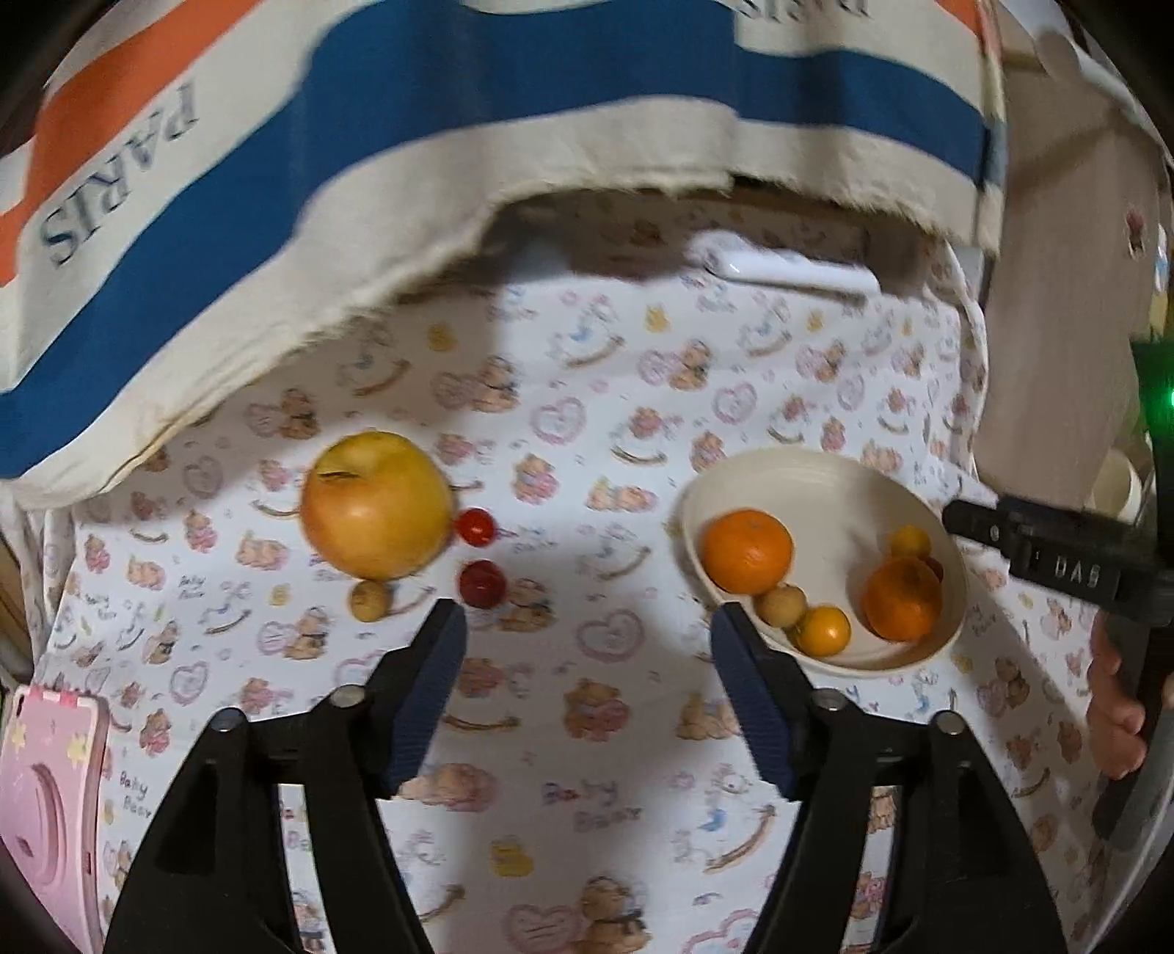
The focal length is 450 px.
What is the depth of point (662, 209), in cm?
34.1
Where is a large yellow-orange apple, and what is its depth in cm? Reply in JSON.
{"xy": [376, 501], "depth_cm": 21.3}
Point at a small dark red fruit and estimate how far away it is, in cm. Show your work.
Location: (483, 584)
Opposite edges: (458, 584), (506, 584)
Span in pixels = 506 - 458 = 48 px
Real span ~ 2.6 cm
Depth = focal length * real span / span in pixels = 450 * 2.6 / 48 = 24.4 cm
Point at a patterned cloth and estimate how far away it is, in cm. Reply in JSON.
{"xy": [588, 806], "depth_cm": 15.5}
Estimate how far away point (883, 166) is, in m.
0.18
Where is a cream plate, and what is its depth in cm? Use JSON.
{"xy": [837, 508], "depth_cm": 29.4}
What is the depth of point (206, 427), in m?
0.22
